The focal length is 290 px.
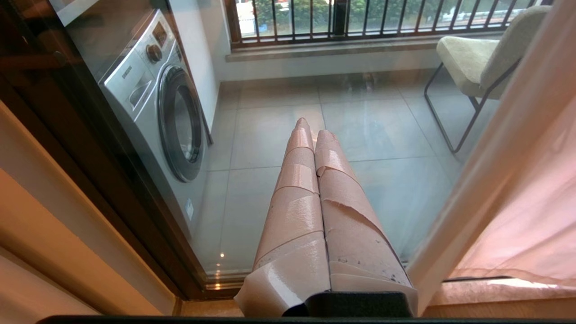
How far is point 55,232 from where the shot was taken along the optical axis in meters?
0.44

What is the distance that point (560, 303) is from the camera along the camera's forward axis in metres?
1.04

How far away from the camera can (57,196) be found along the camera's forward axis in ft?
1.40

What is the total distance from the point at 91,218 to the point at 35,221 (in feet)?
0.28

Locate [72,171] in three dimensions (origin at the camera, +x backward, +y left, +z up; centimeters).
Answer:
(-45.1, 32.8, -0.7)

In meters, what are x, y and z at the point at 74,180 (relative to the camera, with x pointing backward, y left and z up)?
(-0.462, 0.333, -0.021)

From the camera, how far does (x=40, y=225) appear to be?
1.406ft

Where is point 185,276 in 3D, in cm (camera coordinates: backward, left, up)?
(-78.4, 26.6, -29.3)

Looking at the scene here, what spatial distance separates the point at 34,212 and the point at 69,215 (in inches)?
1.86

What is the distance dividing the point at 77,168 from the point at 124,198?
0.10 m

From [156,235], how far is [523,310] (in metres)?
1.26

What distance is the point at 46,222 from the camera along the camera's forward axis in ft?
1.39

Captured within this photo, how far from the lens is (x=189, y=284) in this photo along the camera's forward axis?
0.82 m

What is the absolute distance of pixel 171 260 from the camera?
703 mm

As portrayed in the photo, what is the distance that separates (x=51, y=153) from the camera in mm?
421

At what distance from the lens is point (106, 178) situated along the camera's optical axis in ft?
1.57
